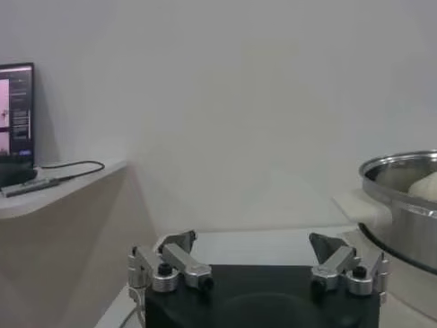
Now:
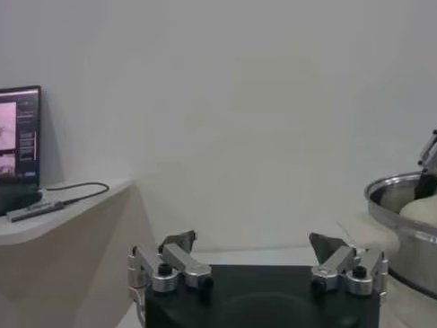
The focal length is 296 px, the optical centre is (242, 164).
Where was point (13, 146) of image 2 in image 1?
[6, 125]
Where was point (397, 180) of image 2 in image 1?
[392, 159]
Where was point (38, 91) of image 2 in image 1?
[31, 68]
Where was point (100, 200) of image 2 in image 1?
[95, 178]
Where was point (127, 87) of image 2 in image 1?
[123, 65]
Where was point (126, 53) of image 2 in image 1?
[121, 30]
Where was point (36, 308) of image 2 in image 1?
[34, 286]
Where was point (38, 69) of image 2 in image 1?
[30, 45]
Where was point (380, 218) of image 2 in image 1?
[374, 194]
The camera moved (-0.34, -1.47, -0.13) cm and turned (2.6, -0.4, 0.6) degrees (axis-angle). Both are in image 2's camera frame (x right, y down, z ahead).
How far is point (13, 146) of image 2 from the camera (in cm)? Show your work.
In image 1: (6, 125)
Lens distortion: small
Without the rotation = (6, 125) rotated by (-2.6, 0.4, -0.6) degrees = (10, 141)
Disparity in y = 141 − 146 = -5 px, too small to triangulate
Depth ≈ 70.2 cm
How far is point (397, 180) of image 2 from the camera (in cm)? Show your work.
In image 1: (392, 159)
Lens distortion: small
Without the rotation = (392, 159) rotated by (-2.6, 0.4, -0.6) degrees = (395, 171)
Disparity in y = 171 − 180 = -9 px, too small to triangulate
Depth ≈ 45.8 cm
